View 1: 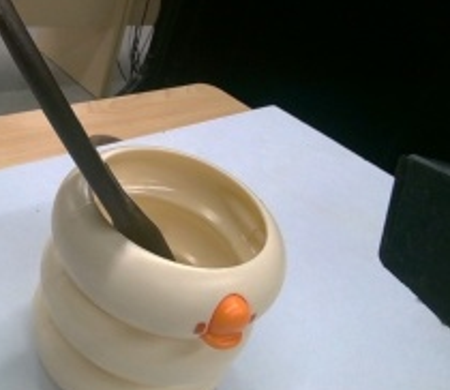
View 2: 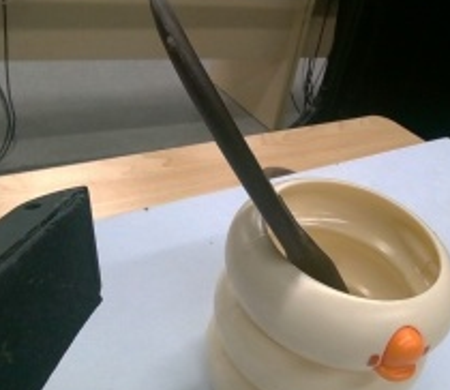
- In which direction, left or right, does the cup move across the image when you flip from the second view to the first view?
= left
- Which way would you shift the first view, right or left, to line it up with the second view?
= right
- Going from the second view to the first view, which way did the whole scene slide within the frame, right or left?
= left
